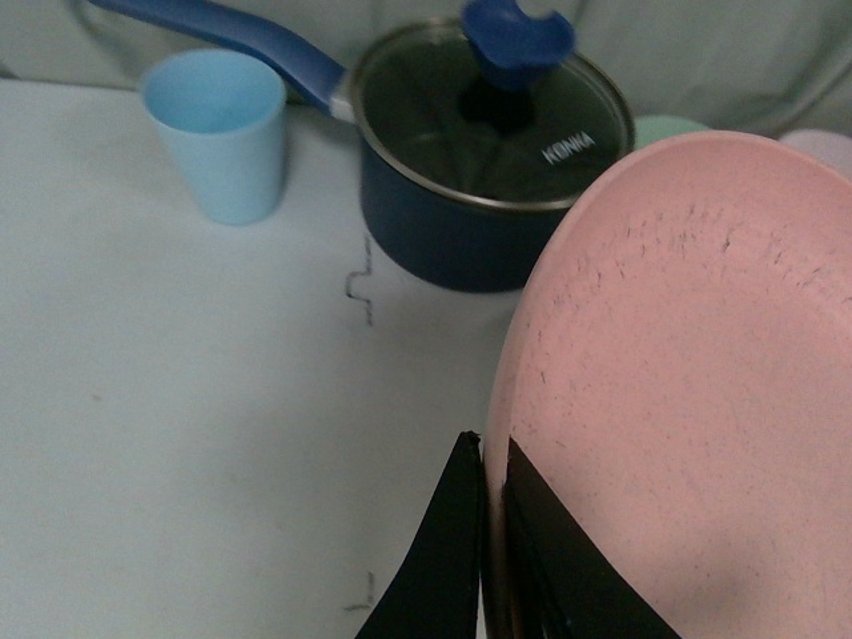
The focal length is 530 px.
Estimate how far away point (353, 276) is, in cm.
34.4
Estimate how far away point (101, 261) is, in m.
0.326
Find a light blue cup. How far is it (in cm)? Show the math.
Position in the image: (214, 100)
Endpoints: (173, 159), (284, 103)
Apparent span = √((284 - 173)² + (159 - 103)²) = 124 px
Real span ≈ 7.0 cm
Depth = focal length · real span / apparent span = 530 · 7.0 / 124 = 29.9 cm
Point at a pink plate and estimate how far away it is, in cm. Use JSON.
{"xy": [672, 386], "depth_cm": 14.1}
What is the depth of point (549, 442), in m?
0.120
